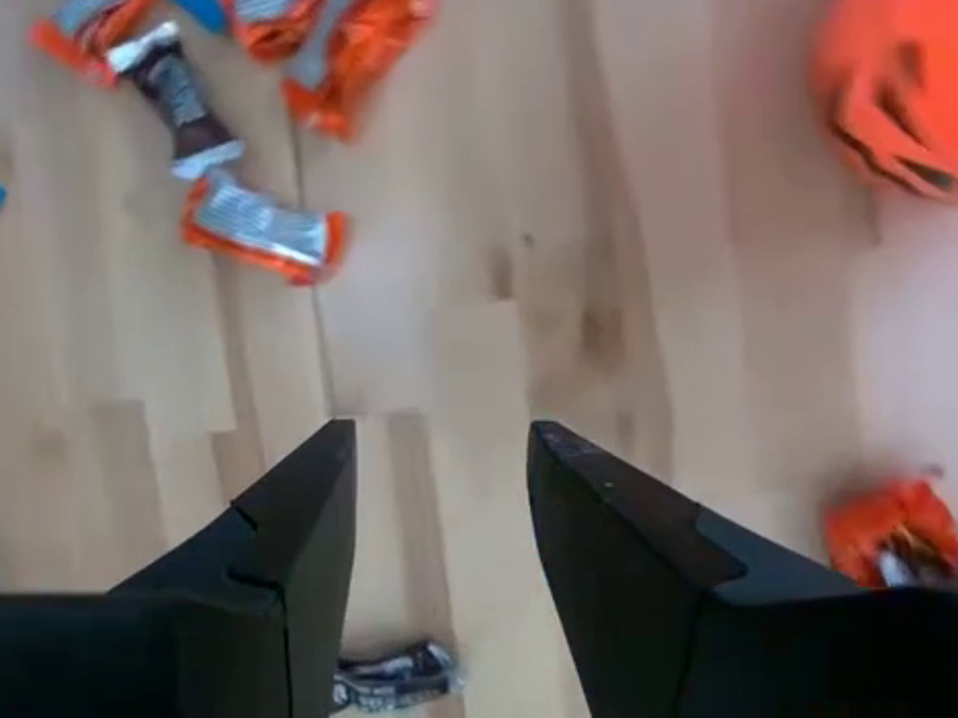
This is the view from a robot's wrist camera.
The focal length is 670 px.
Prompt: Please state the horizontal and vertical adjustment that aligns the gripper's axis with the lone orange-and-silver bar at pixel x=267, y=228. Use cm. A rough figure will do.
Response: You point straight at the lone orange-and-silver bar at pixel x=267, y=228 after moving 6 cm to the left and 1 cm up.

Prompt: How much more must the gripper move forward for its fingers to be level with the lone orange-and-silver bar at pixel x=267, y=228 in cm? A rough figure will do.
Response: The forward distance from the fingertips along the gripper's pointing direction to the lone orange-and-silver bar at pixel x=267, y=228 is 17 cm.

